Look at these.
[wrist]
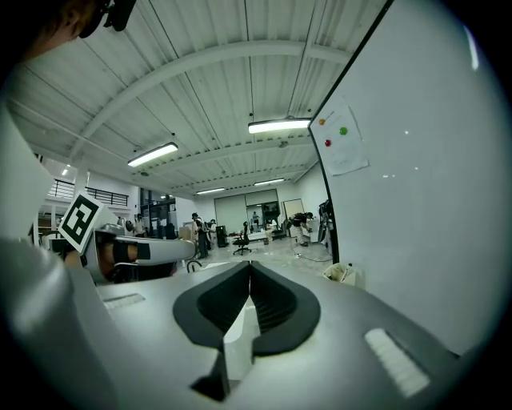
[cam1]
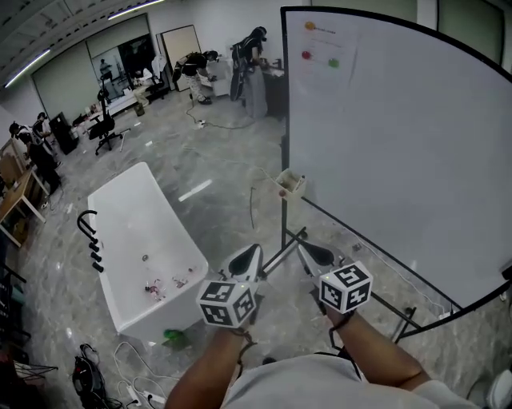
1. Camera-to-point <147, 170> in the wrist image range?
Somewhere near 2.63 m.
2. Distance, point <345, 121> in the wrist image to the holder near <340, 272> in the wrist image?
Around 0.66 m, point to point.
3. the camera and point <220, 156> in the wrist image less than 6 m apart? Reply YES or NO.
YES
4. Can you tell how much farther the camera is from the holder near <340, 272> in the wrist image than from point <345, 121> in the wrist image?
The gap is 0.12 m.
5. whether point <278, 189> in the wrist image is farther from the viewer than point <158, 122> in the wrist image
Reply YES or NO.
YES
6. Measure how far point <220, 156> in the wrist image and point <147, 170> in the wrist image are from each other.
~2.18 m
